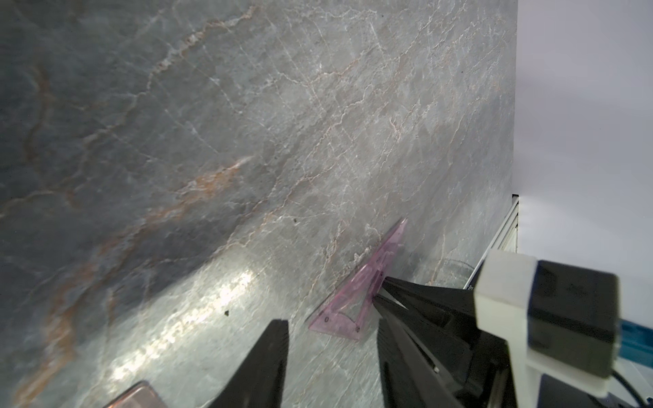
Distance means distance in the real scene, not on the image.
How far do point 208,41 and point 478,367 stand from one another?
21.7cm

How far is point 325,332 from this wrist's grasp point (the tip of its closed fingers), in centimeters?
9.2

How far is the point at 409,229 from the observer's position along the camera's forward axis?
23.6 centimetres

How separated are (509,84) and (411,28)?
30.4cm

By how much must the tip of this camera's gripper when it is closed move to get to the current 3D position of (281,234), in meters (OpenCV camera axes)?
(-0.029, -0.032, 0.046)

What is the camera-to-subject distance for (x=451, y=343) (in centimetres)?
14.6

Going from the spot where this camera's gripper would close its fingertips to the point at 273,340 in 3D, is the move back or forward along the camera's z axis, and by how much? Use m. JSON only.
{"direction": "back", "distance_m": 0.017}

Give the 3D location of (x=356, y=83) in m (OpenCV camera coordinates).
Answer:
(0.020, -0.079, 0.165)

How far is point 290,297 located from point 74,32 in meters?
0.149

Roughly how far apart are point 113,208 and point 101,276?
2.6 centimetres

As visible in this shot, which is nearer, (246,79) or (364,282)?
(246,79)

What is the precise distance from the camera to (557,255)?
52.0 cm

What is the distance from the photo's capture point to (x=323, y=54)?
0.472 feet

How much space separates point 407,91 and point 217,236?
0.621 feet

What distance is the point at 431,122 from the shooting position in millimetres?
239

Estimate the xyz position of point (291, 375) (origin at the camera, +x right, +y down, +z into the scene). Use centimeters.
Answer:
(-2.6, 11.4, 16.0)

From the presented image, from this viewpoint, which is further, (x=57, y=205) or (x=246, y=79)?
(x=246, y=79)

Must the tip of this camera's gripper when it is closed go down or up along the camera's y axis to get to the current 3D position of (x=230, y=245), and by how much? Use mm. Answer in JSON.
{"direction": "up", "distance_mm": 28}

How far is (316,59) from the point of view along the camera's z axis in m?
0.142

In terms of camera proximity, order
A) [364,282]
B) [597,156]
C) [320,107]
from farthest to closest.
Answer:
1. [597,156]
2. [364,282]
3. [320,107]

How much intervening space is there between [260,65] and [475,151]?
0.319 m

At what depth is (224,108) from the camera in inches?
4.41

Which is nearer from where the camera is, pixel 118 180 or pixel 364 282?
pixel 118 180

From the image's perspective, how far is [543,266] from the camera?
0.275ft

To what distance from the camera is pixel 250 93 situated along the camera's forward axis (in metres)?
0.119

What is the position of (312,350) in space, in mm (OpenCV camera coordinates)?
(-12, 103, 169)

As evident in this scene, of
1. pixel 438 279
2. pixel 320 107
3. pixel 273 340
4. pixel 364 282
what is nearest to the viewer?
pixel 273 340
